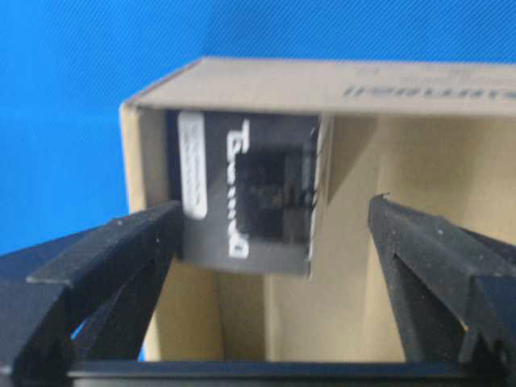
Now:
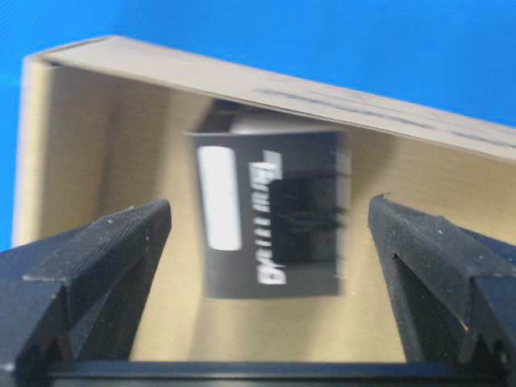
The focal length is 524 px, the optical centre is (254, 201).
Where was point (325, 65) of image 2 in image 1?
[403, 45]
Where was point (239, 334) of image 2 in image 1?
[364, 337]
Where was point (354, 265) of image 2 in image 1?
hidden
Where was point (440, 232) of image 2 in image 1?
on the gripper
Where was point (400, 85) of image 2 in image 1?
[494, 46]
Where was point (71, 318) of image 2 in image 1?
on the gripper
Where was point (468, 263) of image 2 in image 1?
on the gripper
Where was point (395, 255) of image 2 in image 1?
on the gripper
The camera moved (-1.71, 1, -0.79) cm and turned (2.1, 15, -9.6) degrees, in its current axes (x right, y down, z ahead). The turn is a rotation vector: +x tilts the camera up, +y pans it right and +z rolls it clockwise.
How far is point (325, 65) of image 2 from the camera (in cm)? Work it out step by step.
Match in image 1: (403, 45)
Lens distortion: small
Corrected for the turn = (403, 45) rotated by (-2.1, -15, 9.6) degrees = (283, 86)
Shift in x = 283 - 325 = -42 px
Pixels from centre = 283 - 254 = 29 px
Depth = (focal length * move right - pixels from centre * move ahead) / shift = (524 * (-1.71) - 29 * (-0.79)) / (-42) = (-896.04 - (-22.91)) / (-42) = -873.13 / (-42) = 20.8 cm
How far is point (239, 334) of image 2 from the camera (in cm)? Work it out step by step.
Match in image 1: (364, 337)
Lens distortion: small
Corrected for the turn = (364, 337) rotated by (-2.1, -15, 9.6) degrees = (201, 361)
Shift in x = 201 - 239 = -38 px
Pixels from centre = 201 - 254 = -53 px
Depth = (focal length * move right - pixels from centre * move ahead) / shift = (524 * (-1.71) - (-53) * (-0.79)) / (-38) = (-896.04 - 41.87) / (-38) = -937.91 / (-38) = 24.7 cm
